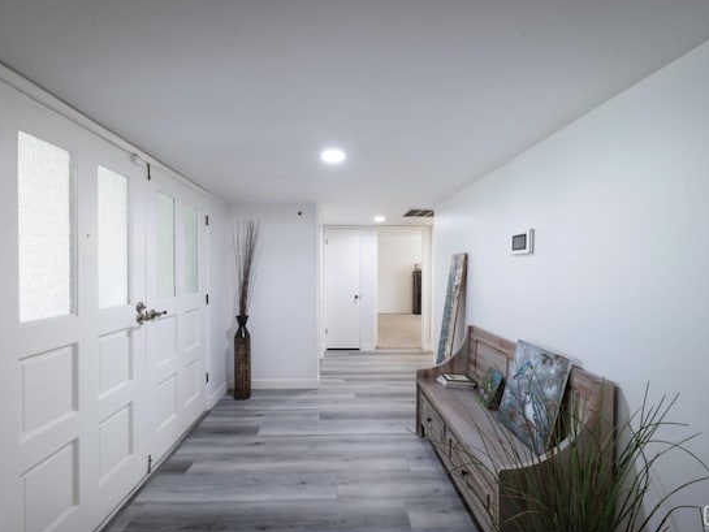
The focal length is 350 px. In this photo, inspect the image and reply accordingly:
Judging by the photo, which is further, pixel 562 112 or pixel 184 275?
pixel 184 275

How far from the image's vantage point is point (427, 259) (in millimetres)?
6090

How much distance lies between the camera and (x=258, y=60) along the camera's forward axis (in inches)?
49.8

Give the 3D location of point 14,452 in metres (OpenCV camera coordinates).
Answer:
(-1.35, 0.74, 1.32)

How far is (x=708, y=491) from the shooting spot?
122cm

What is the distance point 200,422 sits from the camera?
3.17 m

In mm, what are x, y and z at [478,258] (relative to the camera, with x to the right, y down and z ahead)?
(1061, -65, 3098)

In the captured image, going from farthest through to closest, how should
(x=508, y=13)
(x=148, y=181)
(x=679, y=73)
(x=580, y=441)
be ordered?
1. (x=148, y=181)
2. (x=580, y=441)
3. (x=679, y=73)
4. (x=508, y=13)

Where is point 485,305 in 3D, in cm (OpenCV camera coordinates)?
(106, 32, 292)

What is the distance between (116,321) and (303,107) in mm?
1599

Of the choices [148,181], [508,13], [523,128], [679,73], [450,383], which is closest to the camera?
[508,13]

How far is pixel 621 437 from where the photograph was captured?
1.56 meters

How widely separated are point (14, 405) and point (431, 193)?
3381 mm

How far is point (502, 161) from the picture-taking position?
255 cm

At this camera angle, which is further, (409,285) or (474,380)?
(409,285)

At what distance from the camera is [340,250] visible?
6216 mm

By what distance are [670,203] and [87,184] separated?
256 centimetres

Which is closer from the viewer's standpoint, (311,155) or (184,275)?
(311,155)

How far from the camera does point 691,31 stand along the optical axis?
117 centimetres

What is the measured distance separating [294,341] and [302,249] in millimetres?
1103

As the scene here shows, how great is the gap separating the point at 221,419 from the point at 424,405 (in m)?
1.89

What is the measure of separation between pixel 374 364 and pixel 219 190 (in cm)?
332

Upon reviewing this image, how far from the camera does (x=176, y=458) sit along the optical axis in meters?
2.54
